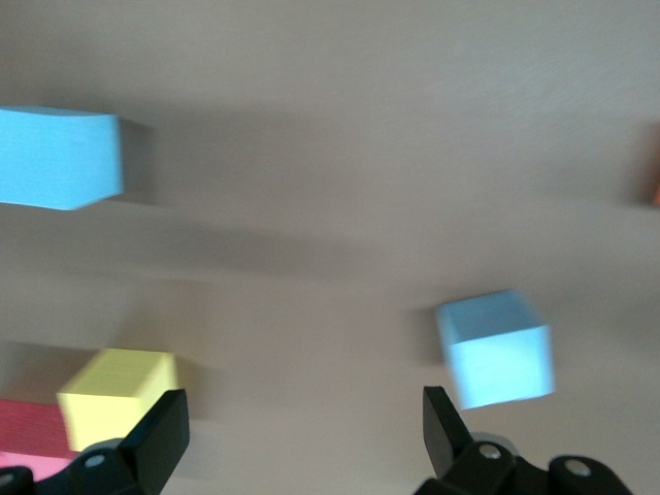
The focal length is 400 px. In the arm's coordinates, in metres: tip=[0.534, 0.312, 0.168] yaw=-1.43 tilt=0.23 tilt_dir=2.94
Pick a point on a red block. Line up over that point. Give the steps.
Red block: at (33, 433)
Going straight down, the gripper lands at: (333, 254)
Offset right in the image ≈ -0.268 m
Offset up in the image ≈ -0.161 m
Image right, in the arm's axes = (cos(yaw), sin(yaw)) = (cos(-1.43), sin(-1.43)) = (0.140, -0.990)
Image up, in the arm's axes = (-sin(yaw), cos(yaw)) = (0.990, 0.140)
Move = offset right × image right + offset up × image up = -0.268 × (0.140, -0.990) + (-0.161) × (0.990, 0.140) = (-0.197, 0.243) m
New position = tip + move = (0.534, 0.312) + (-0.197, 0.243) = (0.337, 0.555) m
Length of the move = √((-0.197)² + 0.243²) = 0.313 m
Already lined up (within 0.02 m)? 0.313 ≥ 0.02, so no
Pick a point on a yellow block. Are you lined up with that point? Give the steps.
Yellow block: at (104, 401)
Going straight down, the gripper lands at: (333, 254)
Offset right in the image ≈ -0.171 m
Offset up in the image ≈ -0.098 m
Image right, in the arm's axes = (cos(yaw), sin(yaw)) = (cos(-1.43), sin(-1.43)) = (0.140, -0.990)
Image up, in the arm's axes = (-sin(yaw), cos(yaw)) = (0.990, 0.140)
Move = offset right × image right + offset up × image up = -0.171 × (0.140, -0.990) + (-0.098) × (0.990, 0.140) = (-0.121, 0.156) m
New position = tip + move = (0.534, 0.312) + (-0.121, 0.156) = (0.413, 0.468) m
Length of the move = √((-0.121)² + 0.156²) = 0.197 m
Lined up (within 0.02 m)? 0.197 ≥ 0.02, so no
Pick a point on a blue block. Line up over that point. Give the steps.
Blue block: at (60, 155)
Going straight down, the gripper lands at: (333, 254)
Offset right in the image ≈ -0.171 m
Offset up in the image ≈ 0.086 m
Image right, in the arm's axes = (cos(yaw), sin(yaw)) = (cos(-1.43), sin(-1.43)) = (0.140, -0.990)
Image up, in the arm's axes = (-sin(yaw), cos(yaw)) = (0.990, 0.140)
Move = offset right × image right + offset up × image up = -0.171 × (0.140, -0.990) + 0.086 × (0.990, 0.140) = (0.061, 0.181) m
New position = tip + move = (0.534, 0.312) + (0.061, 0.181) = (0.595, 0.493) m
Length of the move = √(0.061² + 0.181²) = 0.191 m
Already lined up (within 0.02 m)? 0.191 ≥ 0.02, so no
